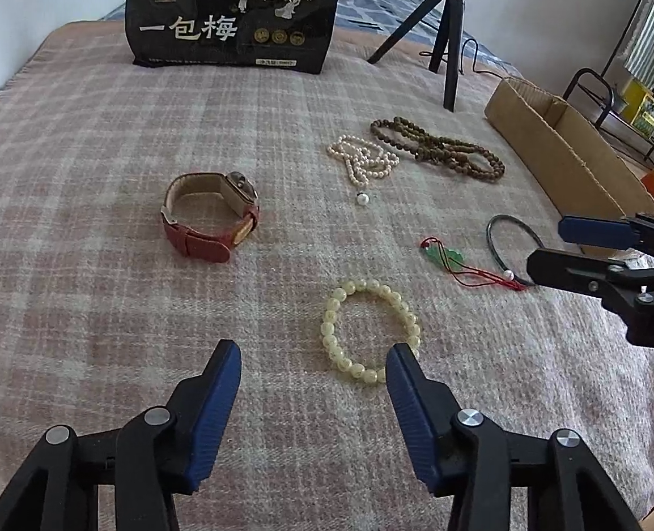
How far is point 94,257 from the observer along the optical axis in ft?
0.574

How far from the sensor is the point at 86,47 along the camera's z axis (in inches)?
13.07

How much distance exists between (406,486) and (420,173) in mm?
239

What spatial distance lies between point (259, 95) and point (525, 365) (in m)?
0.323

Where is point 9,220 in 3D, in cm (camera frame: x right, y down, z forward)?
(-22.3, -3.1, 16.9)

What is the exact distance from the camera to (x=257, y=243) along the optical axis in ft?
0.686

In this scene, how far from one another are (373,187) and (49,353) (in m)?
0.246

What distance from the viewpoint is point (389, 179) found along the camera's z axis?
10.69 inches

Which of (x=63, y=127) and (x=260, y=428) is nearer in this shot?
(x=260, y=428)

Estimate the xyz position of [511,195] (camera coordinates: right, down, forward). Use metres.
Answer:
(0.182, -0.068, 0.305)

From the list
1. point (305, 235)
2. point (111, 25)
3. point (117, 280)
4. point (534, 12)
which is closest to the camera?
point (117, 280)

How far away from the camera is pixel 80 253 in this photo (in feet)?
0.570

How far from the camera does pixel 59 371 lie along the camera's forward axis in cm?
13.5

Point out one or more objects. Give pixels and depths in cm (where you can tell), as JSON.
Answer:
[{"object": "red-brown strap", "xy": [212, 223], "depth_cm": 21.0}, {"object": "white pearl necklace", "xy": [362, 162]}, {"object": "plaid blanket", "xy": [54, 255], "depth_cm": 16.8}, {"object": "black snack bag", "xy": [232, 15], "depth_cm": 29.8}, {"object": "tripod", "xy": [451, 17], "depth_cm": 33.9}, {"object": "pale yellow bead bracelet", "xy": [370, 326]}]

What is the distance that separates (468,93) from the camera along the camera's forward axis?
1.471 ft

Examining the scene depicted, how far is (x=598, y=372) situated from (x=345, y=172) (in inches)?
10.44

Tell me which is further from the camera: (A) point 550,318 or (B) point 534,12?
(B) point 534,12

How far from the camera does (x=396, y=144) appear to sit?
0.296 m
